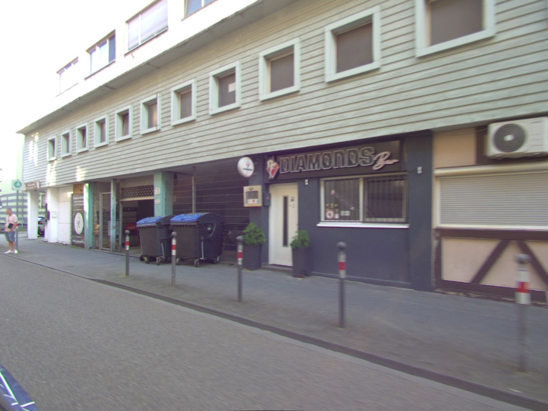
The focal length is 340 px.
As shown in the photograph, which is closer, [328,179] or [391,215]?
[391,215]

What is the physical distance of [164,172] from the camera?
11.8 m

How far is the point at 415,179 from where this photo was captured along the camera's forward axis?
6438mm

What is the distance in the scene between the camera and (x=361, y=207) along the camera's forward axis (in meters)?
7.27

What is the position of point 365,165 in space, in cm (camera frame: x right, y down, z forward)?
(188, -79, 701)

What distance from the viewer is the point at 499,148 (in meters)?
5.38

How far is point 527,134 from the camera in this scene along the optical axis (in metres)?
5.26

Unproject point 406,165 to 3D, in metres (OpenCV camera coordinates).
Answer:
(2.55, -0.75, 6.62)

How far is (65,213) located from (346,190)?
15.7m

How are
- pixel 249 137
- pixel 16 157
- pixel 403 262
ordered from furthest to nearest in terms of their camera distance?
pixel 16 157 > pixel 249 137 > pixel 403 262

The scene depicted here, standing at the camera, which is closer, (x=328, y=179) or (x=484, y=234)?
(x=484, y=234)

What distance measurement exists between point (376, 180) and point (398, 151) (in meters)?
0.79

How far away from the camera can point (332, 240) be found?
7576 millimetres

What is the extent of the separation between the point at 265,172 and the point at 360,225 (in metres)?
2.90

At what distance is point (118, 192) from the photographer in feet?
54.3

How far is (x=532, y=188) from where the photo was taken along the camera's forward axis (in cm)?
546

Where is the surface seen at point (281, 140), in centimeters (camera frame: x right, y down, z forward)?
(17, -149, 809)

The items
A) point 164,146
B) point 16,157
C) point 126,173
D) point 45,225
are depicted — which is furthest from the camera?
point 16,157

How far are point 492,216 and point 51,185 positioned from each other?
19303 millimetres

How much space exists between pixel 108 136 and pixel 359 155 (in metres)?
10.9

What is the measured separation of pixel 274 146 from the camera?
8.23m

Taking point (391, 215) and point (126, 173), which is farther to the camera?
point (126, 173)

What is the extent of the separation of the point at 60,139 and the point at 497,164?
59.9 feet
